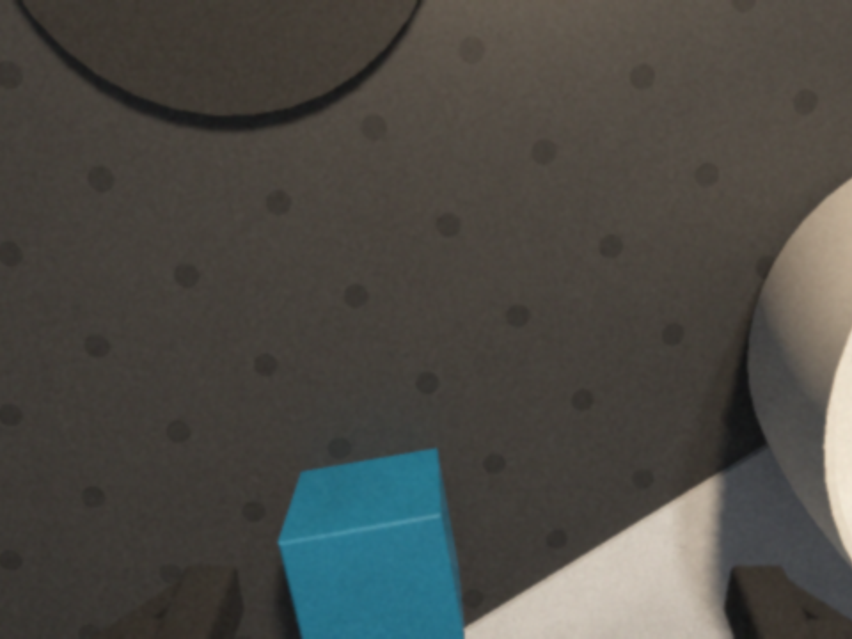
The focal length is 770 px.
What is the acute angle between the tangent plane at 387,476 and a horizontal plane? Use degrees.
90
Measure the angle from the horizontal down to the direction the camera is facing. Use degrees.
76
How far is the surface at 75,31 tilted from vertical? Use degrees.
90
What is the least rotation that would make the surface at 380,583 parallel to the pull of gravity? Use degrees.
90
